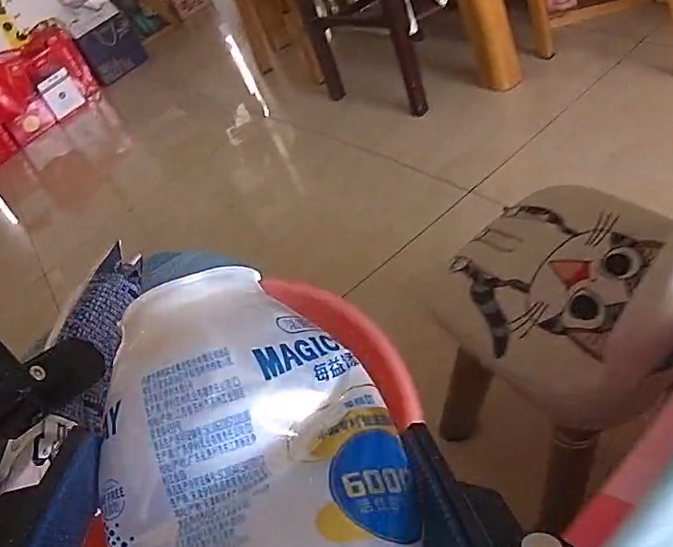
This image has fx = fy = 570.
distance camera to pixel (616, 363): 0.29 m
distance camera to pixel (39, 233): 1.69 m
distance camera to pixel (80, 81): 2.54 m
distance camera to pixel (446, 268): 0.58 m
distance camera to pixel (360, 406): 0.11 m
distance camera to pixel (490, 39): 1.23 m
